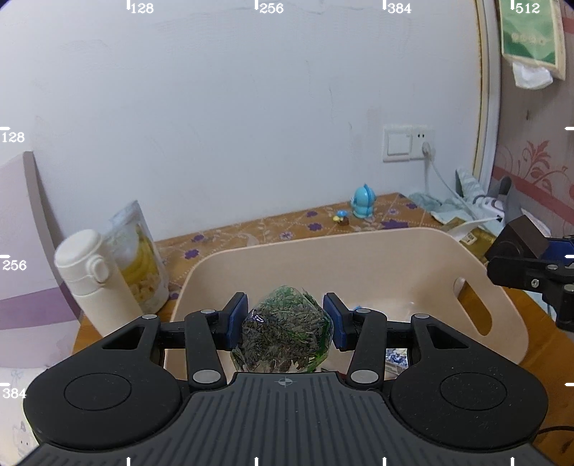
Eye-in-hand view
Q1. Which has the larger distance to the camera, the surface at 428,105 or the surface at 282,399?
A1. the surface at 428,105

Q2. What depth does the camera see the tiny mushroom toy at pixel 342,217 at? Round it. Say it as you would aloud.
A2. twenty inches

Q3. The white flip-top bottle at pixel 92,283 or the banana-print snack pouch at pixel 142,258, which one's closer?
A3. the white flip-top bottle

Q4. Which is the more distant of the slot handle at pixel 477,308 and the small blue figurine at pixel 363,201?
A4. the small blue figurine

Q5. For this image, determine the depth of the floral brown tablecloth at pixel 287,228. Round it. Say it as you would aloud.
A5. twenty-one inches

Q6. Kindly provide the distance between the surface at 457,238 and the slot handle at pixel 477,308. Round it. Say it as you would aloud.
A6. four inches

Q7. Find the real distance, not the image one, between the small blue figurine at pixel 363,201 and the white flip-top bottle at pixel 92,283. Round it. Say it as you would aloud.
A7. nineteen inches

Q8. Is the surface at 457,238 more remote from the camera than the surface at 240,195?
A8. no

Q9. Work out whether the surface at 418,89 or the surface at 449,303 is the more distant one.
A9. the surface at 418,89

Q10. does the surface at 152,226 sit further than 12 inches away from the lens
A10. yes

